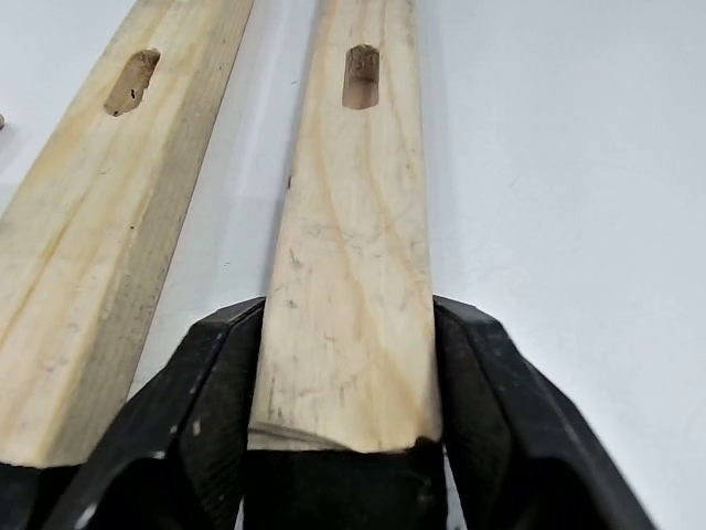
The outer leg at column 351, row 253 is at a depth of 3.2 in.
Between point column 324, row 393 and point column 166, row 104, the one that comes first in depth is point column 324, row 393.
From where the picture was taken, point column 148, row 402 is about 2.3 in away.
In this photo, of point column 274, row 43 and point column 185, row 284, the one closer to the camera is point column 185, row 284.
